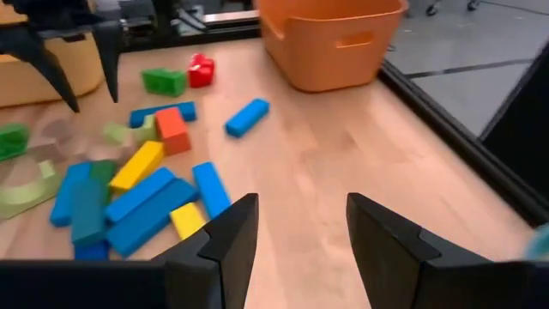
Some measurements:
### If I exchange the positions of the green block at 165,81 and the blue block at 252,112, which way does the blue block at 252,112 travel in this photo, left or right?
Left.

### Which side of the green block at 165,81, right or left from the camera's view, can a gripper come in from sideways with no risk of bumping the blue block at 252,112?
Left.

